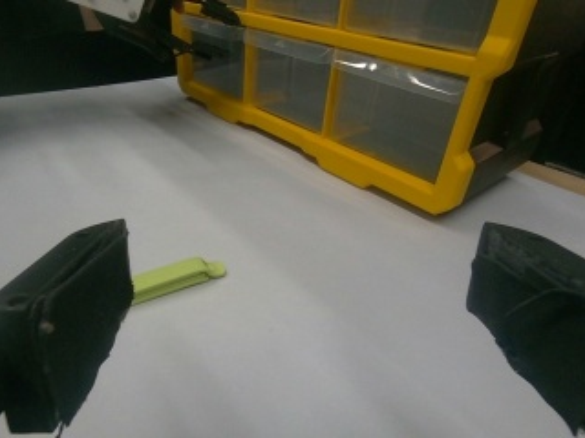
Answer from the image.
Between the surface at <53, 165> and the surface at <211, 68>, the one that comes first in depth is the surface at <53, 165>.
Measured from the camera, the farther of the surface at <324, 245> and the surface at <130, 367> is the surface at <324, 245>.
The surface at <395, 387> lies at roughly 19 cm from the camera.
